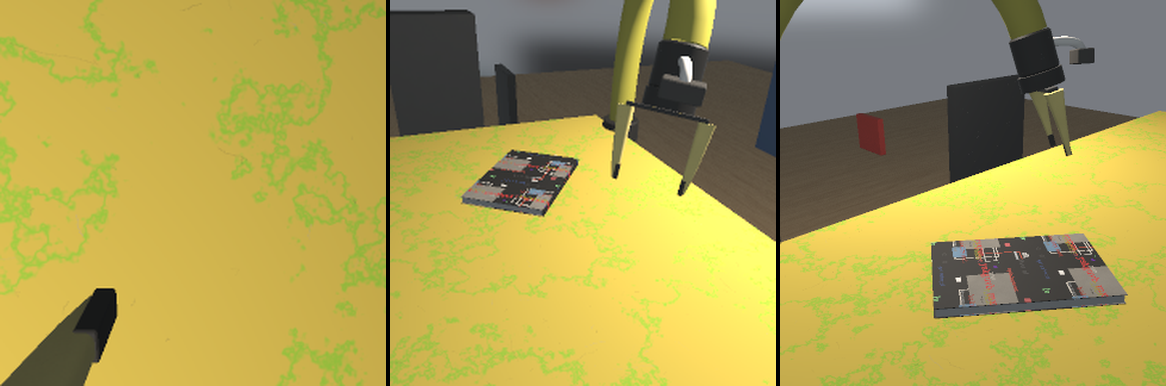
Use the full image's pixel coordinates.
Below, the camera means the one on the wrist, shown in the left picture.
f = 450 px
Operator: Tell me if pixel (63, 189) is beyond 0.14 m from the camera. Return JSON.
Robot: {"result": true}
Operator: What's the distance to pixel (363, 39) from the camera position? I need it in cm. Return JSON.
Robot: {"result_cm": 22}
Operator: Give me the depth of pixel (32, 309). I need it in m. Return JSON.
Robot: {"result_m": 0.21}
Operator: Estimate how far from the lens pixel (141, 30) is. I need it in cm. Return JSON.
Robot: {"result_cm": 21}
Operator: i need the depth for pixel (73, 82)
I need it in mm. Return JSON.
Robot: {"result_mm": 212}
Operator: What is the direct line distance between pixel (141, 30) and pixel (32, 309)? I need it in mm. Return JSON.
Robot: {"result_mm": 139}
